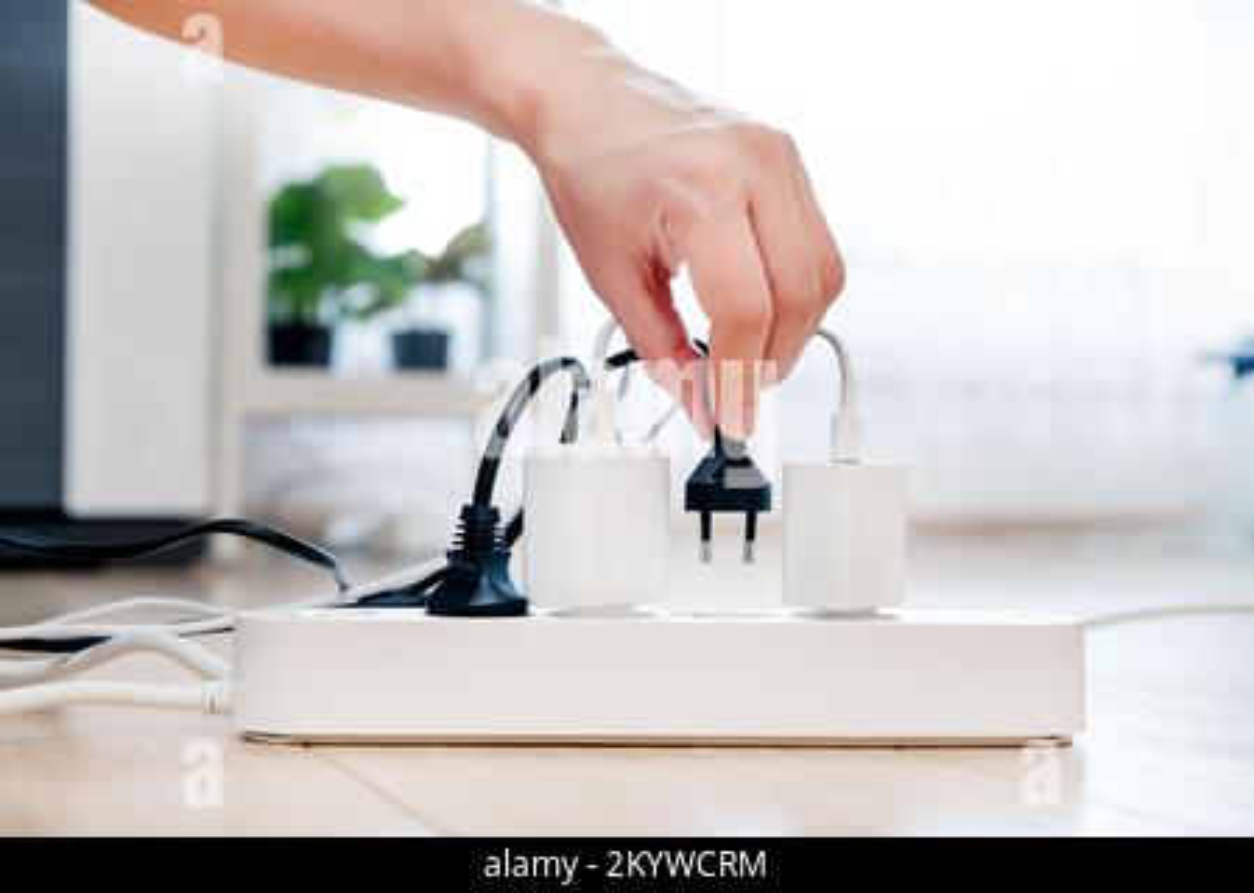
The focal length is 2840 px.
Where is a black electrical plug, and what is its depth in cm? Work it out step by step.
Position in the image: (727, 492)
Edges: (721, 433), (744, 559)
Size in the image = √((744 − 721)² + (559 − 433)²) = 128 px
True size ≈ 5.3 cm
Distance from the camera = focal length × true size / size in the image = 2840 × 5.3 / 128 = 117.6 cm
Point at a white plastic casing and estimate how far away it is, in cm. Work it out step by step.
Position in the image: (660, 676)
Edges: (241, 676), (1079, 676)
Size in the image = 1079 − 241 = 838 px
True size ≈ 33.2 cm
Distance from the camera = focal length × true size / size in the image = 2840 × 33.2 / 838 = 112.5 cm
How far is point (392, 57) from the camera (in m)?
1.369
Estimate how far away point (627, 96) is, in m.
1.254
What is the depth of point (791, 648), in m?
1.124
